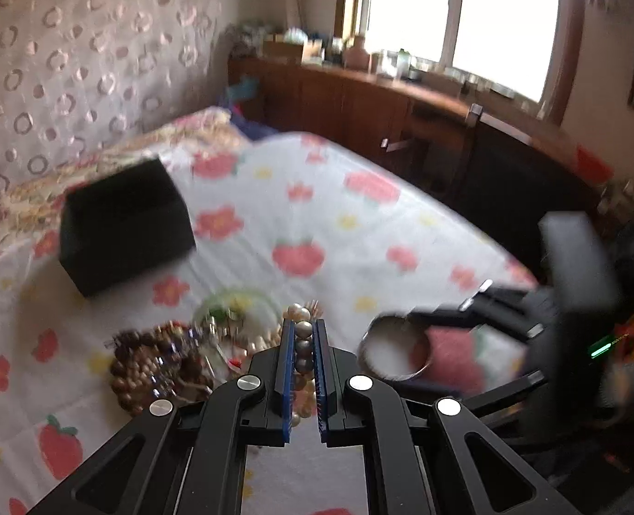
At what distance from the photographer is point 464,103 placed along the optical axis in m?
1.178

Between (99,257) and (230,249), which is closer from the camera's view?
(99,257)

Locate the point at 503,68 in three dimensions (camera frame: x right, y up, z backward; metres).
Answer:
(1.043, 1.034, -1.045)

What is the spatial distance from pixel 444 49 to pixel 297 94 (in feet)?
3.144

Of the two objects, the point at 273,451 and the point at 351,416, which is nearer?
the point at 351,416

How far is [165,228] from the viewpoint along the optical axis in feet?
0.730

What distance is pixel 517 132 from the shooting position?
21.15 inches

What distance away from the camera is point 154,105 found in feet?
5.123

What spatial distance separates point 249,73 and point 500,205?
1.834 m

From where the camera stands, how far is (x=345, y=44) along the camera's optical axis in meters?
1.411

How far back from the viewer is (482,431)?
0.176 feet

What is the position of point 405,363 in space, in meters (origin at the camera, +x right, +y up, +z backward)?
(0.069, -0.081, -0.201)

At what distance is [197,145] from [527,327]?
3.901ft

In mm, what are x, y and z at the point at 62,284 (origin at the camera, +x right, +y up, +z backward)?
(-265, -29, -206)

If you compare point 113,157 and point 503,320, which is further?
point 113,157

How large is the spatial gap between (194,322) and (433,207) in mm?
320

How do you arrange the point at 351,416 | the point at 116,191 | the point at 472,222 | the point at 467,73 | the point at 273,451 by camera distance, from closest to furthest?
1. the point at 351,416
2. the point at 273,451
3. the point at 116,191
4. the point at 472,222
5. the point at 467,73

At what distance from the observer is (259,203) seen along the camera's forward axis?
323 millimetres

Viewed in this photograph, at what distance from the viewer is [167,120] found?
1693mm

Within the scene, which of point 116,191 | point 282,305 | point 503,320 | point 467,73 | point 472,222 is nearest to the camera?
point 503,320

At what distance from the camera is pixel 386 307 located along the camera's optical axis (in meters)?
0.237

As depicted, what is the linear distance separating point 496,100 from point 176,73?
2.022 m

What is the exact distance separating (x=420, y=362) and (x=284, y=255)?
0.156 m
